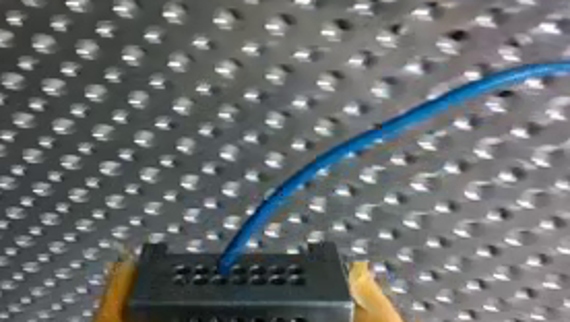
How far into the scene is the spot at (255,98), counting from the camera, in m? It's 0.251m away.
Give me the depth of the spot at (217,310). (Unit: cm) Depth: 10.9cm.
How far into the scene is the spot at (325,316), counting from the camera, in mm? Roughly 112mm.
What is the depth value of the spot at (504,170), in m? Looks like 0.247m.
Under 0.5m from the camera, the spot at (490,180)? Yes
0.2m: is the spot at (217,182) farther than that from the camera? Yes
